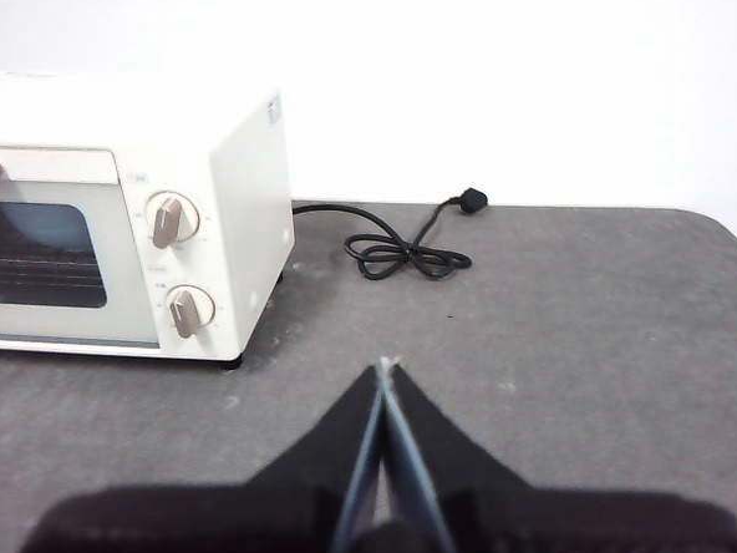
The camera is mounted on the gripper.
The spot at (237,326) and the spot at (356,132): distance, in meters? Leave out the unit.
0.401

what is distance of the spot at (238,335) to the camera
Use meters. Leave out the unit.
0.444

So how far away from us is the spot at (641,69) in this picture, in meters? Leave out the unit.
0.680

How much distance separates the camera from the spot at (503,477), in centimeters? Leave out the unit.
8.3

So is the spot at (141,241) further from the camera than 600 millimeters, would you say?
No.

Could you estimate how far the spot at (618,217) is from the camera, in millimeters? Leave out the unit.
753

